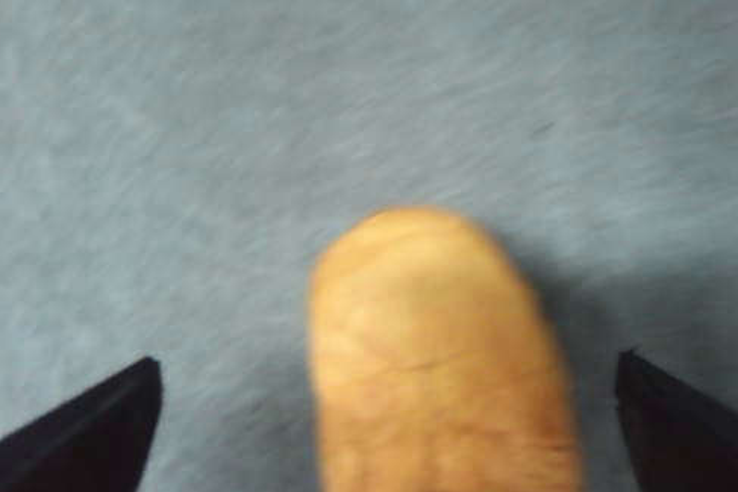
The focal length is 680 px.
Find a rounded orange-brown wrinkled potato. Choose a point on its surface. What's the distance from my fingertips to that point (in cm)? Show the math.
Where the fingertips would meet: pixel (393, 378), depth ≈ 12.3 cm
Rounded orange-brown wrinkled potato: pixel (447, 444), depth ≈ 12.6 cm
Ahead = object depth - fingertip depth = 12.6 - 12.3 = 0.3 cm
Right of the fingertips ≈ 1.0 cm
Down from the fingertips ≈ 1.3 cm
Total distance = √(ahead² + right² + down²) = √(0.3² + 1.0² + 1.3²) = 1.7 cm
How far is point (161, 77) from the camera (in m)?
0.162
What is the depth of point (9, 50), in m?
0.159
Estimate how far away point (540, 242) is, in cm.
16.9
